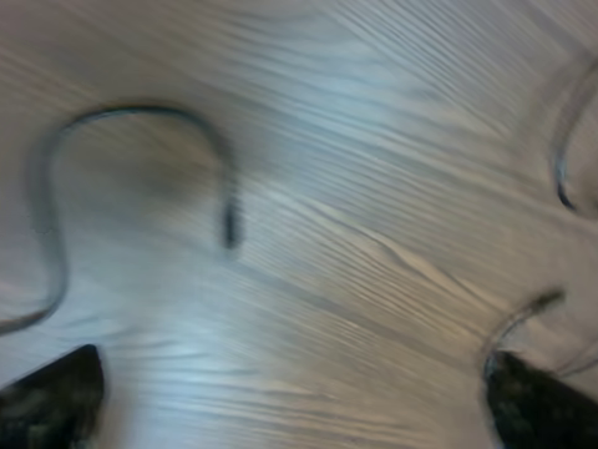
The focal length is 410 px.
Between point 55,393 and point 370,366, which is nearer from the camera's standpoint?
point 55,393

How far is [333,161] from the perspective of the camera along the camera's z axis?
1.045 ft

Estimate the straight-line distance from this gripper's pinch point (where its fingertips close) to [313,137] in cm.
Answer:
23.7

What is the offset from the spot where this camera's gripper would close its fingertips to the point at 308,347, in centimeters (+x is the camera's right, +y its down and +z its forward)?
(1.0, 7.9, 27.6)

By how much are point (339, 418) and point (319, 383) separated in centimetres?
5.1

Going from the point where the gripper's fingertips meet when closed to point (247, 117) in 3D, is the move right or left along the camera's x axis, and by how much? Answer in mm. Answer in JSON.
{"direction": "left", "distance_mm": 37}

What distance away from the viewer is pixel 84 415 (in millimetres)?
86

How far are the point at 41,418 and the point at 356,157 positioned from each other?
27.9cm

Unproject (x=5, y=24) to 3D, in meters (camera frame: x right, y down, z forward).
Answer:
(-0.187, -0.128, 0.256)

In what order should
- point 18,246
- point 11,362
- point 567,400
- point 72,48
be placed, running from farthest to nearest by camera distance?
point 11,362 > point 18,246 > point 72,48 > point 567,400

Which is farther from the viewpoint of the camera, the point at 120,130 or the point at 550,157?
the point at 550,157

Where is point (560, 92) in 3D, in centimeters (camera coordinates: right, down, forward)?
(21.6, -10.9, 33.2)

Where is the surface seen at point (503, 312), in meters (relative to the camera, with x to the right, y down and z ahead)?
(0.201, 0.086, 0.395)

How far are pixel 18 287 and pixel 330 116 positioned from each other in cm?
27.5

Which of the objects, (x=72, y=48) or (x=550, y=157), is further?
(x=550, y=157)

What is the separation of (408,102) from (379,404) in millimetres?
292

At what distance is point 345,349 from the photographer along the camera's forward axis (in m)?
0.379

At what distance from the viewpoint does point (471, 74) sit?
0.315 meters

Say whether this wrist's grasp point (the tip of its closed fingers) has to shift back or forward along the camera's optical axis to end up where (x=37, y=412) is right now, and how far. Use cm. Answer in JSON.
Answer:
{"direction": "back", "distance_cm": 2.4}

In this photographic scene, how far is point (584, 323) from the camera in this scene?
418 millimetres

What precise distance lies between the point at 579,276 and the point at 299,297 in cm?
28.1

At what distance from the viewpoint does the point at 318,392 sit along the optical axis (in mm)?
390

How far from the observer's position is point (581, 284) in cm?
40.0

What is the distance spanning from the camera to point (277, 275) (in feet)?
1.124

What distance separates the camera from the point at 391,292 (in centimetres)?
36.7

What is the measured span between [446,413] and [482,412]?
44mm

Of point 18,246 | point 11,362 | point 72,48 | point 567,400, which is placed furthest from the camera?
point 11,362
